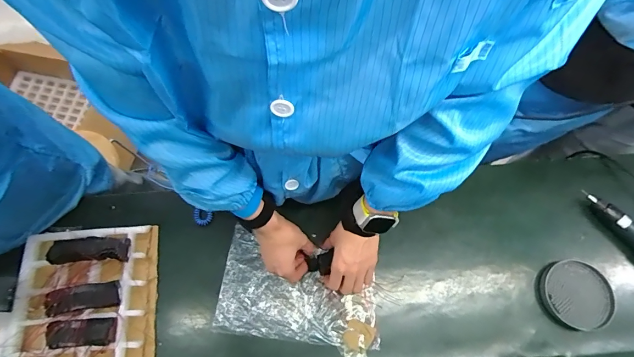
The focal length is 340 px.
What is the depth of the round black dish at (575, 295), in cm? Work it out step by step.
Endpoints: (537, 295), (614, 295)
True size ≈ 13.5 cm
Size in pixels = 614 - 537 = 77 px
Depth = focal length · true size / size in pixels = 340 · 13.5 / 77 = 59.6 cm
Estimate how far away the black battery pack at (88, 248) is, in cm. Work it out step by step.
Endpoints: (47, 252), (129, 249)
True size ≈ 14.4 cm
Size in pixels = √((129 - 47)² + (252 - 249)²) = 82 px
Depth = focal length · true size / size in pixels = 340 · 14.4 / 82 = 59.7 cm
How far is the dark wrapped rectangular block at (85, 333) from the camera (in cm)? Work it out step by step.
Endpoints: (45, 334), (116, 330)
True size ≈ 11.5 cm
Size in pixels = √((116 - 45)² + (334 - 330)²) = 71 px
Depth = focal length · true size / size in pixels = 340 · 11.5 / 71 = 55.1 cm
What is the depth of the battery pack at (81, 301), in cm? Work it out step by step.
Endpoints: (44, 304), (119, 292)
True size ≈ 12.7 cm
Size in pixels = √((119 - 44)² + (304 - 292)²) = 76 px
Depth = focal length · true size / size in pixels = 340 · 12.7 / 76 = 56.8 cm
